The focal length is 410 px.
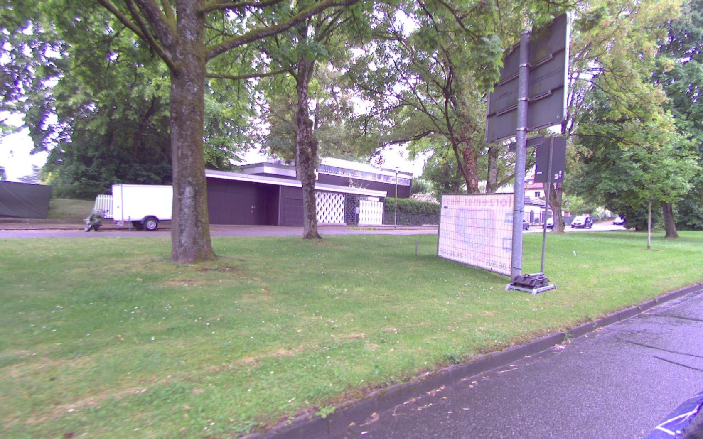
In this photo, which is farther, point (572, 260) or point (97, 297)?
point (572, 260)

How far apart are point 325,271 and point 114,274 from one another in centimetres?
381

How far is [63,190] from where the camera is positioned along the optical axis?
20.5m

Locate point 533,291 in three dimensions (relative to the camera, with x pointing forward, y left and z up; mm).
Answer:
(7758, -3371, -1288)

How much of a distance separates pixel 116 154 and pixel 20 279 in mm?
20251

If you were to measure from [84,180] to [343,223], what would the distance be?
18.8m

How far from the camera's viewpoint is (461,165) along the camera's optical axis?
598 inches

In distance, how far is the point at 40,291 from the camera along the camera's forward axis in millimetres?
5641

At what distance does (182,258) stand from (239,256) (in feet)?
7.07

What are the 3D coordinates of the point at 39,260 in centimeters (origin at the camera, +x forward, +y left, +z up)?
(768, 595, -75)

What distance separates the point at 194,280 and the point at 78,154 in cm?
2305

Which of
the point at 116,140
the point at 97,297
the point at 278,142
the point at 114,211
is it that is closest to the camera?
the point at 97,297

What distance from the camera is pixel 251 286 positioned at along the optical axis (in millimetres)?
6578

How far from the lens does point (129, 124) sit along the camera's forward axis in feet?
72.2

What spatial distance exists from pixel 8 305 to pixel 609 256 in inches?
655

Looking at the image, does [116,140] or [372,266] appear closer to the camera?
[372,266]

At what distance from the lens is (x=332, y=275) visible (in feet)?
26.4

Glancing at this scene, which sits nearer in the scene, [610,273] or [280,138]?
[610,273]

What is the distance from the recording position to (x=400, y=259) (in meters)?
10.7

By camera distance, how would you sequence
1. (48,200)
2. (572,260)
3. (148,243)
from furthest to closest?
(48,200) → (572,260) → (148,243)

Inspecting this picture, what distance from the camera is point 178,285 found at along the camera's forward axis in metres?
6.25

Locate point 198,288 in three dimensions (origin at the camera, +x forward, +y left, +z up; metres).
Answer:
(6.24, 2.34, -1.01)

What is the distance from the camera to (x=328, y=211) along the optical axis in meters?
33.4
